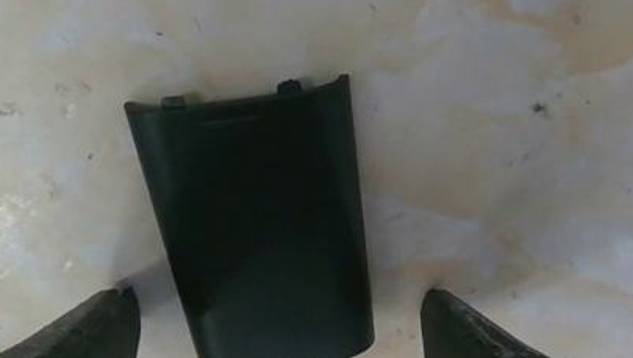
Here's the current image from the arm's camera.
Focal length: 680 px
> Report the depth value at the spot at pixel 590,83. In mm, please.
~120 mm
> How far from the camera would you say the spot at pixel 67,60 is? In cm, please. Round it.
~11 cm
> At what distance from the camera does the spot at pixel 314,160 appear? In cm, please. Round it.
~12 cm
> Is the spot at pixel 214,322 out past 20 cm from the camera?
nope
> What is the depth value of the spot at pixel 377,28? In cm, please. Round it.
~11 cm
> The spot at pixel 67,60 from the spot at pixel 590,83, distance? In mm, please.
~90 mm
